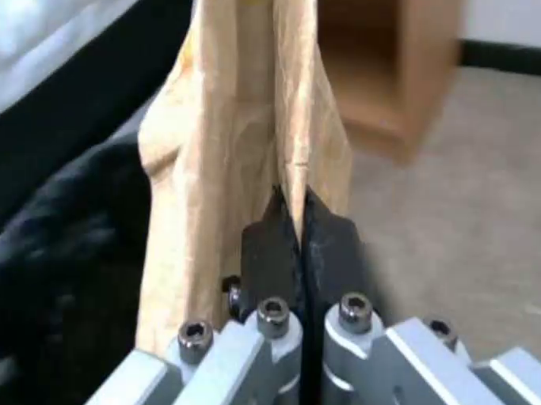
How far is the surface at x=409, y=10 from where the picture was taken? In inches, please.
25 inches
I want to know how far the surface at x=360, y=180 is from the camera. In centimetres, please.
80 centimetres
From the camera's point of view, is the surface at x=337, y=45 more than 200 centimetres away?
Nope
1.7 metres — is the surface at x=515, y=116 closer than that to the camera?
Yep
